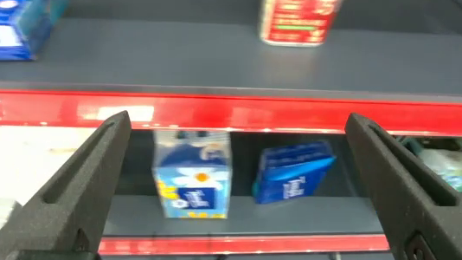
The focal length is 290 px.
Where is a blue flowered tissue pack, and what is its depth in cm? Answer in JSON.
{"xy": [192, 174], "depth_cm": 50.5}
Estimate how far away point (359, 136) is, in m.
0.119
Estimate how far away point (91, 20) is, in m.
0.387
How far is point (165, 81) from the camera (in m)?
0.306
